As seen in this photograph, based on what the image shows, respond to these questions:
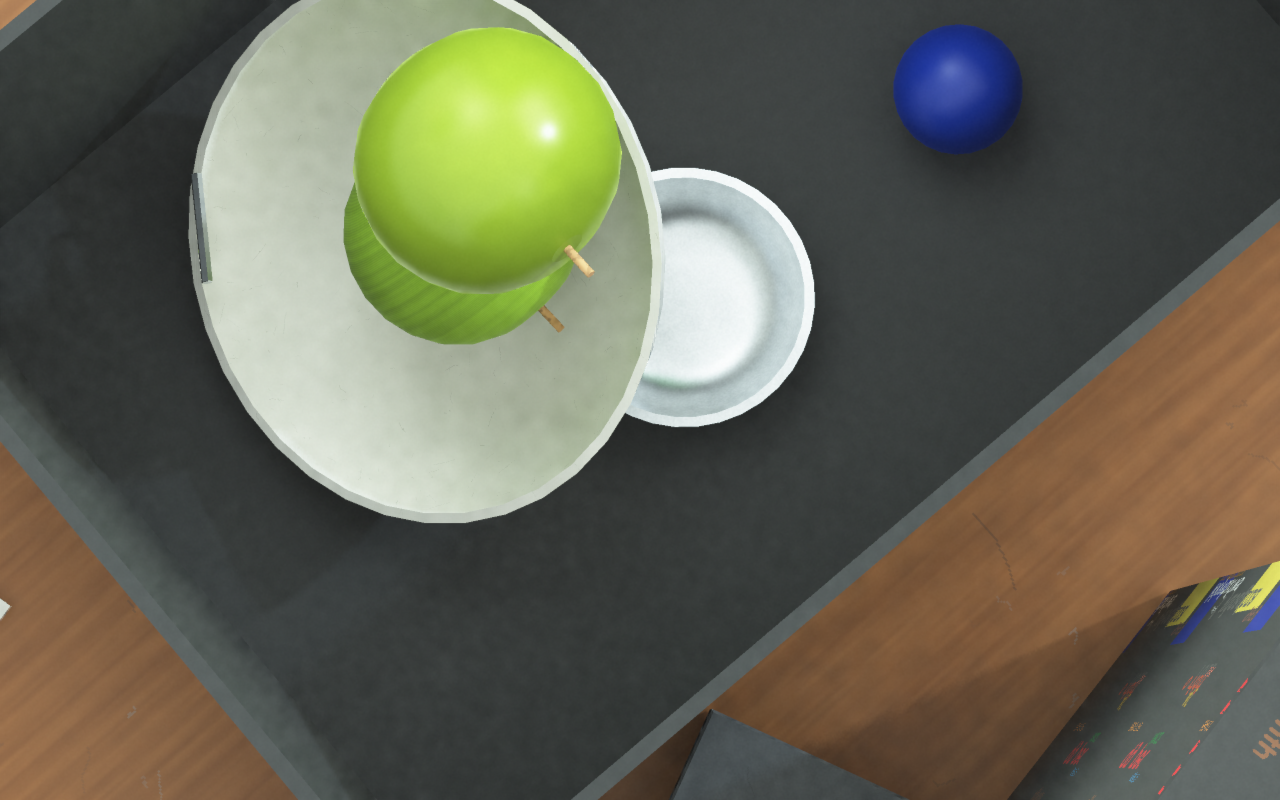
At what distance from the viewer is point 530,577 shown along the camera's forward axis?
3.714 feet

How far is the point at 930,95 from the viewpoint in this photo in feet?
3.637

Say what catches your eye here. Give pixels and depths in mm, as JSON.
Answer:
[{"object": "bowl", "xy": [332, 345], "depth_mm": 1135}, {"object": "ball", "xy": [958, 89], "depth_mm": 1106}]

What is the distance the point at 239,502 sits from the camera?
113.4 cm

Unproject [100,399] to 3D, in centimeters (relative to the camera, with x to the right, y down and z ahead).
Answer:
(-16.8, 0.0, 113.7)

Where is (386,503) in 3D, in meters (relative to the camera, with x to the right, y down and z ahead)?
(-0.076, 0.031, 1.101)

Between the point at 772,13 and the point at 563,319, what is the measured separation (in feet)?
0.403

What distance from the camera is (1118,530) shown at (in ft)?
3.727

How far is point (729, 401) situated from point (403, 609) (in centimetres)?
12.0

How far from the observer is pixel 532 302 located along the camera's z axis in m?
1.062

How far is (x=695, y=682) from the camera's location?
44.45 inches

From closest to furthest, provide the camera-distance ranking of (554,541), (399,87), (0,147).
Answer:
(399,87)
(0,147)
(554,541)

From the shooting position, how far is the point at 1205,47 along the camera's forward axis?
3.762 ft

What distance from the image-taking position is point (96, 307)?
1.140m

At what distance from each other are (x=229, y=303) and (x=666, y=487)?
0.481 ft

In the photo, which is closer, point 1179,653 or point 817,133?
point 1179,653

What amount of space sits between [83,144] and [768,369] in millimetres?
223

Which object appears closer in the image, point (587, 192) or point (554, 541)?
point (587, 192)
